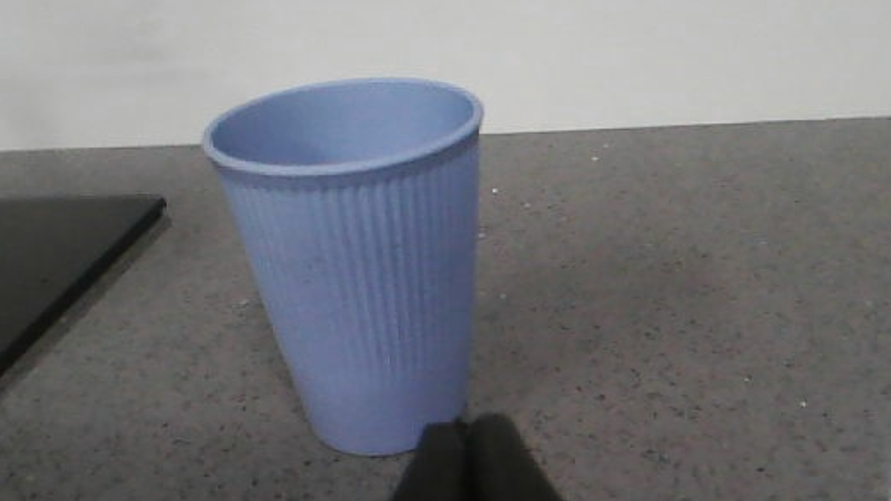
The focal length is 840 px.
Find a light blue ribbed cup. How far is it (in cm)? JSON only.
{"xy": [349, 177], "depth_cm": 21.6}
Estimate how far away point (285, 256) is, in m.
0.232
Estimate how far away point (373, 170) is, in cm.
21.6
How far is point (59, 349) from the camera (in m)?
0.347
